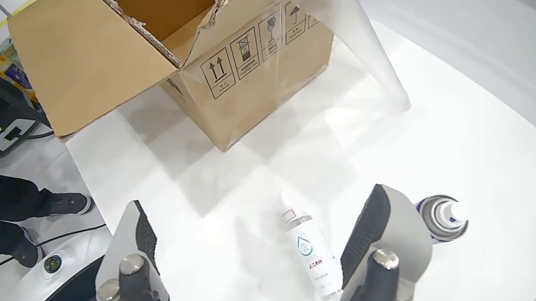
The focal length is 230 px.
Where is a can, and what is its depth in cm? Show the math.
Position in the image: (443, 216)
Opposite edges: (433, 196), (456, 239)
Span in the image = sqrt((456 - 433)^2 + (239 - 196)^2) = 49 px
Actual span: about 4.1 cm
Depth = focal length * actual span / span in the image = 230 * 4.1 / 49 = 19.2 cm
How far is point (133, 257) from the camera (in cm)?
7.9
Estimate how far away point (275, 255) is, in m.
0.299
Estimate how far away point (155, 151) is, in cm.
37.8
